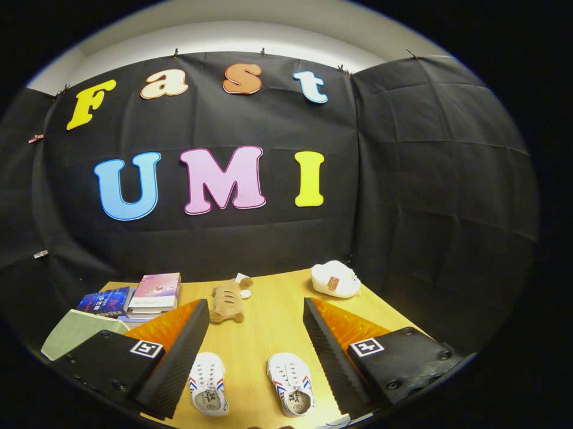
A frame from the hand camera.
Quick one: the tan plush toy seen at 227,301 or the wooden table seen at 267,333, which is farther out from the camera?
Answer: The tan plush toy is farther.
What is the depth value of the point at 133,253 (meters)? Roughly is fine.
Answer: It's 0.67 m away.
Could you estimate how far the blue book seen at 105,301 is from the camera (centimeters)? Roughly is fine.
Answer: Depth: 39 cm.
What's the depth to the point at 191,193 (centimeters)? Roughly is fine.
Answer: About 74 cm from the camera.
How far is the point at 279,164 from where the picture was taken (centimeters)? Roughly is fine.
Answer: The depth is 86 cm.
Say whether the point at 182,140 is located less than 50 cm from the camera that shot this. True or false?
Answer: false
